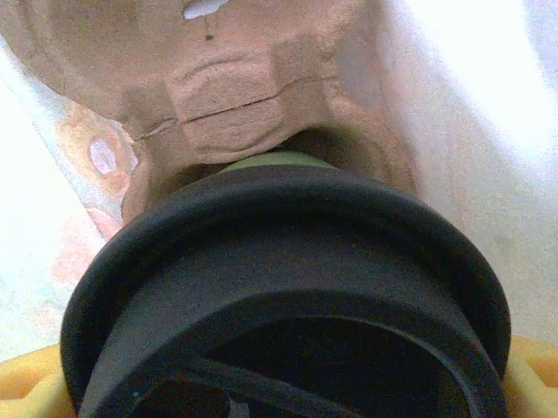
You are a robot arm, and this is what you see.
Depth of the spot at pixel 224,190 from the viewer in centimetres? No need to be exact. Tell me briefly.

Looks like 6 cm.

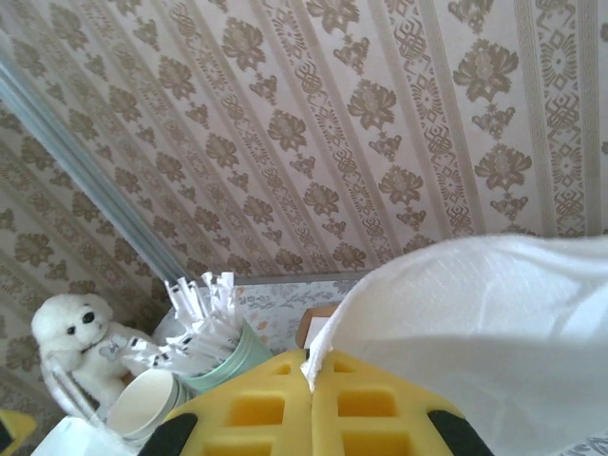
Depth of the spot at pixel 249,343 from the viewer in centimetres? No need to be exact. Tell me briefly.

Looks like 47 cm.

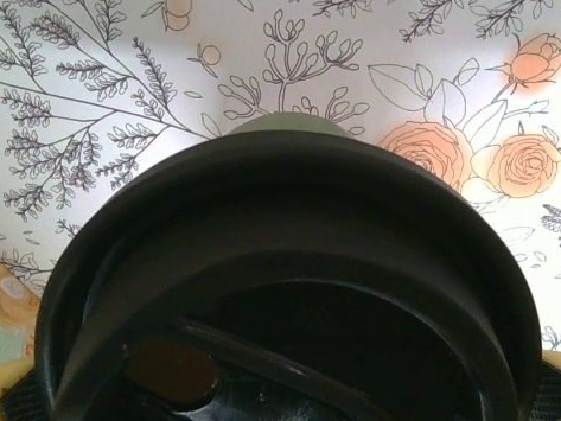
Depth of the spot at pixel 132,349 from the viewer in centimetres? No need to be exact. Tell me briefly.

Looks like 7 cm.

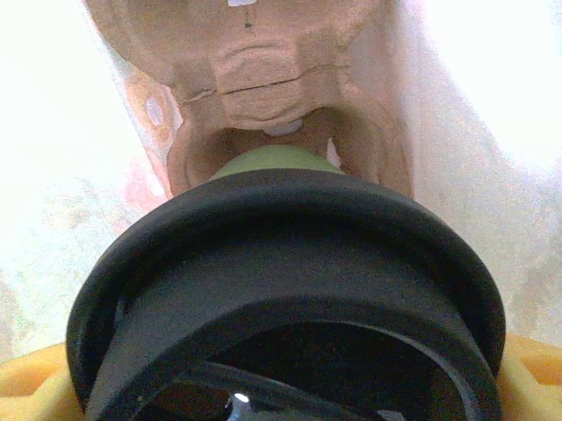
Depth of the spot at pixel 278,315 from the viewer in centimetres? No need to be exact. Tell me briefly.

Looks like 6 cm.

